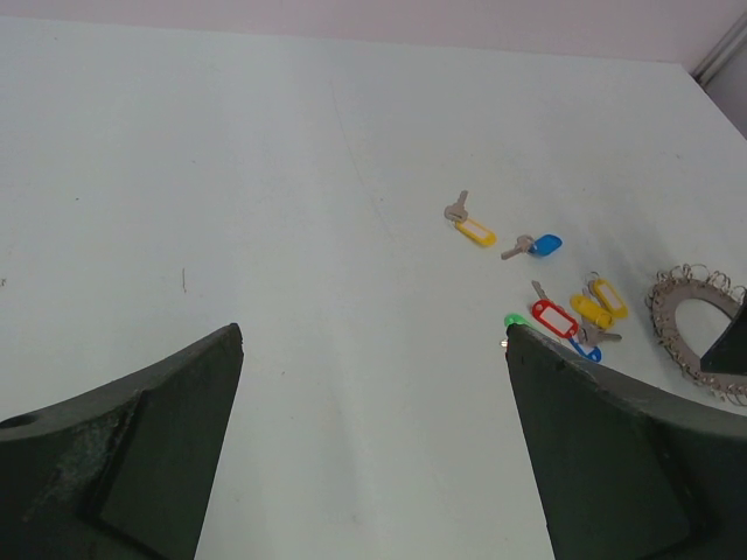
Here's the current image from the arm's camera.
Prompt: Seen from the wrist camera, if the gripper carried a box over to the yellow tag at (470, 228), which way would the gripper move, right or left?
A: left B: right
Response: B

Prompt: Would a small move of the gripper to the camera's right take it farther from the yellow-tagged key at (581, 303)?
A: no B: yes
Response: A

Prompt: To bring the blue-tagged key at (549, 244) within the gripper's grasp, should the gripper travel toward the camera image's left side?
A: no B: yes
Response: A

